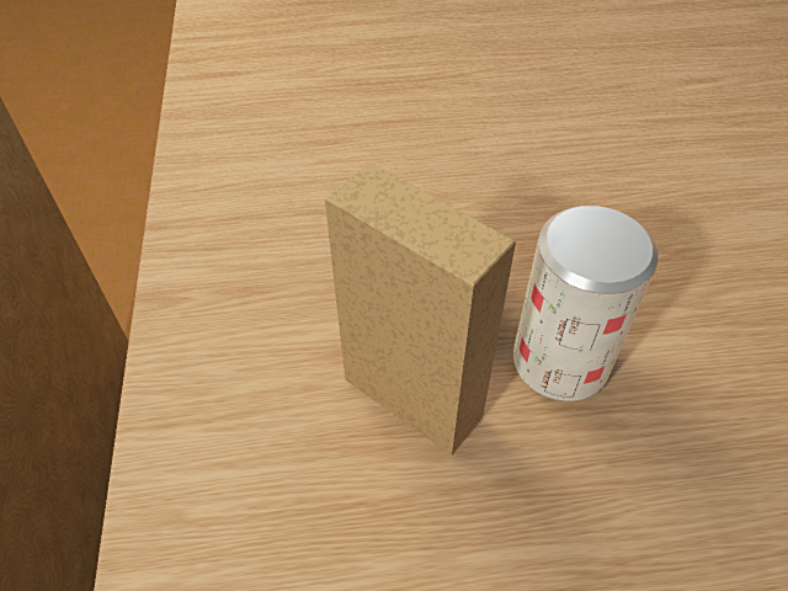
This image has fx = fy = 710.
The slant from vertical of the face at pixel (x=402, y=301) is 0 degrees.
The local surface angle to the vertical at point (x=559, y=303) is 0 degrees.
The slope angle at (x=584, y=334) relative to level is 90 degrees.
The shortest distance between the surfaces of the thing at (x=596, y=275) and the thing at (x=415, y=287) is 1.5 inches.
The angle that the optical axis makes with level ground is 51 degrees.
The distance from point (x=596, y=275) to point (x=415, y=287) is 4.1 inches.
